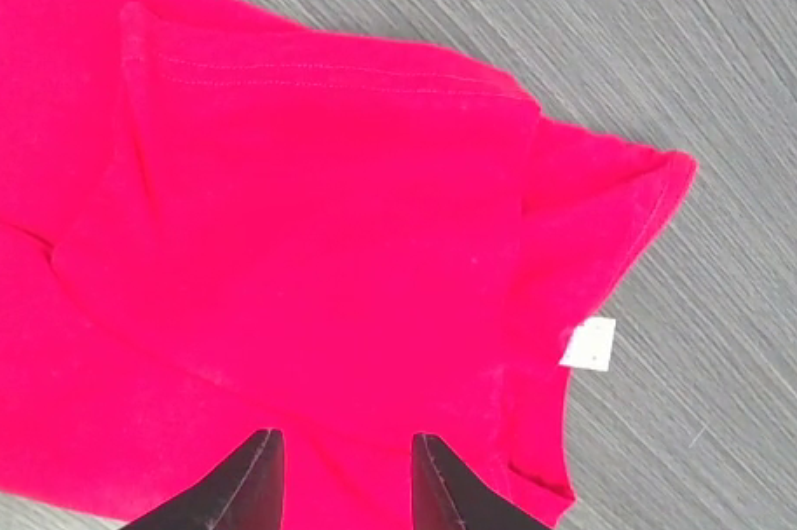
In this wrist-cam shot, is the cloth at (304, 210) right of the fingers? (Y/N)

N

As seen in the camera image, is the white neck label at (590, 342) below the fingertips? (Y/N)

N

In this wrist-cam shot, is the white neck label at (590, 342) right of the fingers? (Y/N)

Y

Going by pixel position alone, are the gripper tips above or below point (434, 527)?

above

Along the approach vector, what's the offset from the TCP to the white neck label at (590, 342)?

13.9 centimetres

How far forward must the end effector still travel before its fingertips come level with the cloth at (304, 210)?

14.7 centimetres

